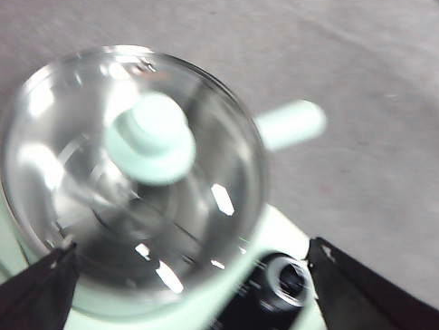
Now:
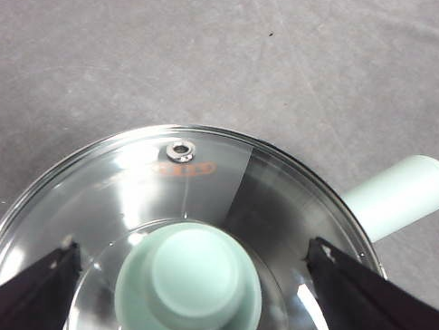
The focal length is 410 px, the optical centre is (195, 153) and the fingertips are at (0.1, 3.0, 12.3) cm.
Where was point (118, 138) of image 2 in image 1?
[104, 50]
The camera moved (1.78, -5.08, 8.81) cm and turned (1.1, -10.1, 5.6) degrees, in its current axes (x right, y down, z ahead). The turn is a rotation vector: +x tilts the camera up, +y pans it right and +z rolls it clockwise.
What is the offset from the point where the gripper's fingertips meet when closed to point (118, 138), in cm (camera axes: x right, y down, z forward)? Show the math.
Same point in image 1: (104, 50)
Lens distortion: small
With the camera's turn undone = (104, 50) rotated by (-1.1, 10.1, -5.6) degrees = (169, 66)
Shift in y = 66 - 138 = -72 px
Pixels from centre = 66 - 153 = -87 px
Depth = (focal length * move down - pixels from centre * move ahead) / shift = (410 * (-5.08) - (-87) * 8.81) / (-72) = (-2082.8 - (-766.47)) / (-72) = -1316.33 / (-72) = 18.3 cm
Right of the camera = (x - centre x) * depth / focal length = (118 - 195) * 18.3 / 410 = -3.4 cm
Down from the camera = (y - centre y) * depth / focal length = (138 - 153) * 18.3 / 410 = -0.7 cm
From the fingertips = (right, down, depth) - fingertips = (-3.4, -0.7, 18.3) - (0.1, 3.0, 12.3) = (-3.5, -3.7, 6.0) cm
Between the fingers? no
